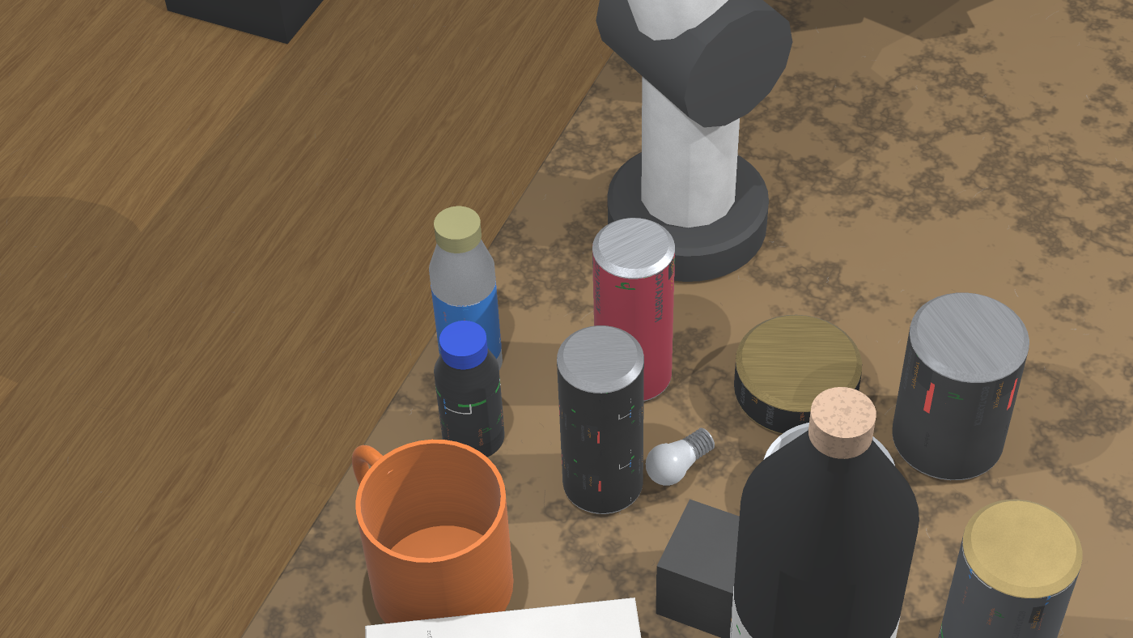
is the can seen at column 959, row 384 closer than 50 cm to the camera
(Y/N)
Answer: N
whether the spot at pixel column 981, row 529 is farther from the viewer than the spot at pixel column 505, row 102
(Y/N)
Answer: N
Tell me the distance from the viewpoint to the mug seen at column 433, row 521.
Answer: 116.4 cm
Is it the spot at pixel column 415, row 2 or the bottle seen at column 464, row 276 that's farther from the camera?
Answer: the spot at pixel column 415, row 2
Looking at this photo, what's the depth of the spot at pixel column 1043, row 99?
Answer: 142.7 cm
